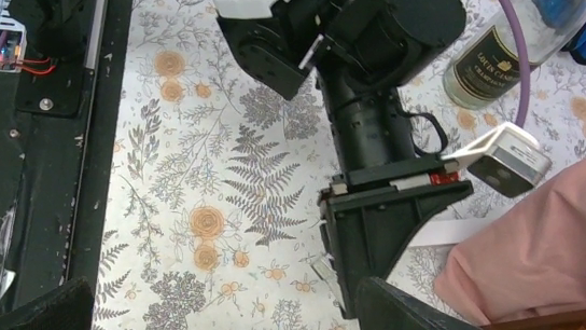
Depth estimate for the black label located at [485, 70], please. Approximately 58.4cm.
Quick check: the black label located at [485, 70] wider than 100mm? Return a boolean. false
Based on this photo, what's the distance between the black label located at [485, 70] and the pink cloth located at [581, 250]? That's roughly 29.0cm.
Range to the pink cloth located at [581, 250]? The depth is 39.6cm.
